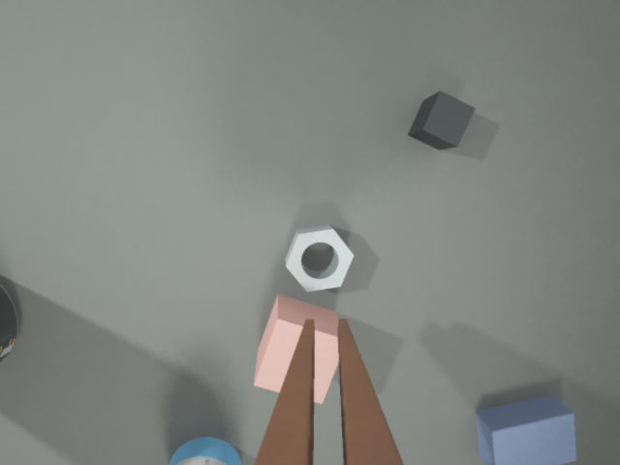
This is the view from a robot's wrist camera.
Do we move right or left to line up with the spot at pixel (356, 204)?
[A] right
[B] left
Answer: A
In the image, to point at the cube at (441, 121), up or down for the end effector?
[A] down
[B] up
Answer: B
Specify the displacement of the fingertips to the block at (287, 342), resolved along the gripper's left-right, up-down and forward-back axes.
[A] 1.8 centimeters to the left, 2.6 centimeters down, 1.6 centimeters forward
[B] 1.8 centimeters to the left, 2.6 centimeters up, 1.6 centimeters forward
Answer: A
